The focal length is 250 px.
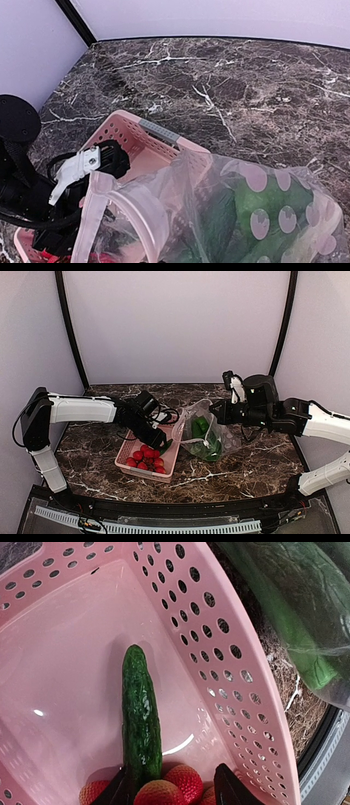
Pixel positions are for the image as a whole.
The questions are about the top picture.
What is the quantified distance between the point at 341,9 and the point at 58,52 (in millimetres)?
818

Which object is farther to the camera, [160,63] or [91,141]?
[160,63]

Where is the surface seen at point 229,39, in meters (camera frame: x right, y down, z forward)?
(0.134, -0.223, 0.583)

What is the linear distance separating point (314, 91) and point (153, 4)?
0.46 m

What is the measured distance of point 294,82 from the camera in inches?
17.57

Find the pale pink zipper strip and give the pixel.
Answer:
[136,213]

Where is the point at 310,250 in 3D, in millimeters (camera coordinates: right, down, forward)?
(168, 140, 258)

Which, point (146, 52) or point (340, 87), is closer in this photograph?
point (340, 87)

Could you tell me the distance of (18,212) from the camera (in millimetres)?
229

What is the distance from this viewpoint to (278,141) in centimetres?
39.0

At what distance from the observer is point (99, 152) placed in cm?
25.6

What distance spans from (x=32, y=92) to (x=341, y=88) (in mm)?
821

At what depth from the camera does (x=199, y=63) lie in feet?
1.84

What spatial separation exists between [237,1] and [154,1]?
226mm

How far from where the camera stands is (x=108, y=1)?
0.68 m

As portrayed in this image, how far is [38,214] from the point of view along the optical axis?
0.782 feet

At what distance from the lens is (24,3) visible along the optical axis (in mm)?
624

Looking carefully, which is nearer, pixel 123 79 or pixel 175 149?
pixel 175 149
